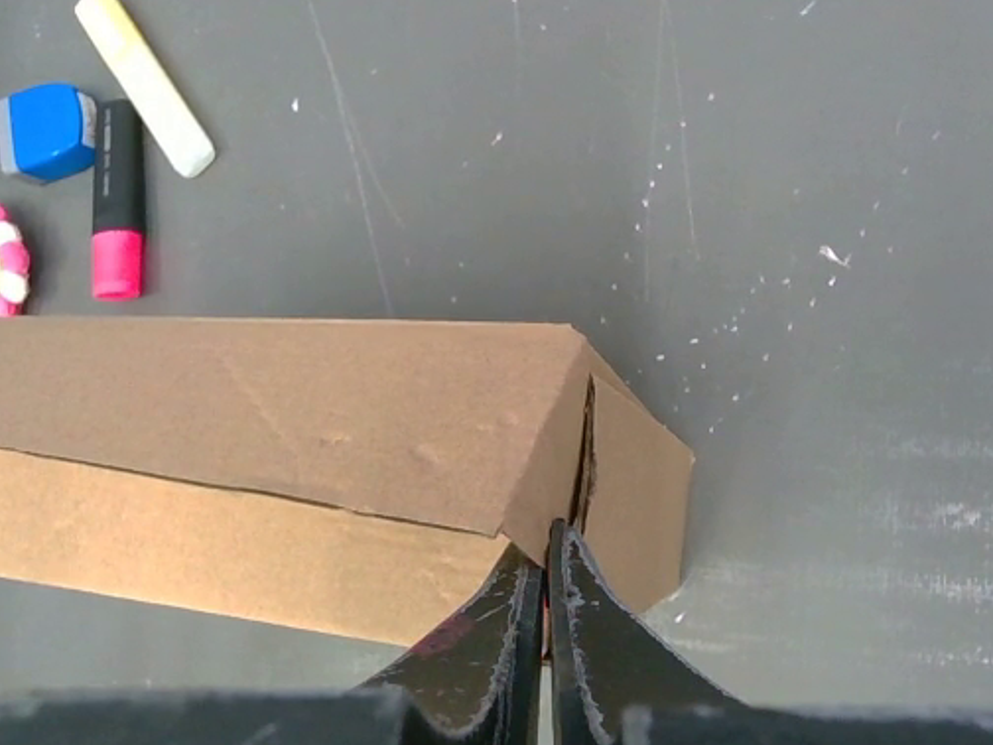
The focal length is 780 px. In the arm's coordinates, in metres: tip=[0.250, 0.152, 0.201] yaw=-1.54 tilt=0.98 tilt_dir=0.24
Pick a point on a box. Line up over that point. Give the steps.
Box: at (324, 475)
Going straight down, the gripper lands at: (653, 523)
Gap right in the picture: about -0.049 m
Gap up in the picture: about 0.014 m
Picture right, in the arm's axes = (cos(yaw), sin(yaw)) = (cos(-1.54), sin(-1.54)) = (0.031, -1.000)
Picture up, in the arm's axes = (-sin(yaw), cos(yaw)) = (1.000, 0.031)
Move = gap right * picture right + gap up * picture up = -0.049 * (0.031, -1.000) + 0.014 * (1.000, 0.031) = (0.012, 0.049) m
New position = tip + move = (0.250, 0.152) + (0.012, 0.049) = (0.262, 0.201) m
Distance to move = sqrt(0.012^2 + 0.049^2) = 0.050 m
Lined up already (within 0.02 m)? 0.050 >= 0.02, so no
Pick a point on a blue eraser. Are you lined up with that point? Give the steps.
Blue eraser: at (44, 121)
Going straight down, the gripper lands at: (653, 523)
Gap right in the picture: about -0.333 m
Gap up in the picture: about 0.205 m
Picture right, in the arm's axes = (cos(yaw), sin(yaw)) = (cos(-1.54), sin(-1.54)) = (0.031, -1.000)
Picture up, in the arm's axes = (-sin(yaw), cos(yaw)) = (1.000, 0.031)
Move = gap right * picture right + gap up * picture up = -0.333 * (0.031, -1.000) + 0.205 * (1.000, 0.031) = (0.195, 0.339) m
New position = tip + move = (0.250, 0.152) + (0.195, 0.339) = (0.445, 0.491) m
Distance to move = sqrt(0.195^2 + 0.339^2) = 0.391 m
Lined up (within 0.02 m)? 0.391 >= 0.02, so no
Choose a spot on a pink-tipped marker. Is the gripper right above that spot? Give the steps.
Pink-tipped marker: at (119, 239)
Going straight down, the gripper lands at: (653, 523)
Gap right in the picture: about -0.286 m
Gap up in the picture: about 0.140 m
Picture right, in the arm's axes = (cos(yaw), sin(yaw)) = (cos(-1.54), sin(-1.54)) = (0.031, -1.000)
Picture up, in the arm's axes = (-sin(yaw), cos(yaw)) = (1.000, 0.031)
Move = gap right * picture right + gap up * picture up = -0.286 * (0.031, -1.000) + 0.140 * (1.000, 0.031) = (0.131, 0.290) m
New position = tip + move = (0.250, 0.152) + (0.131, 0.290) = (0.381, 0.442) m
Distance to move = sqrt(0.131^2 + 0.290^2) = 0.318 m
Lined up (within 0.02 m)? 0.318 >= 0.02, so no
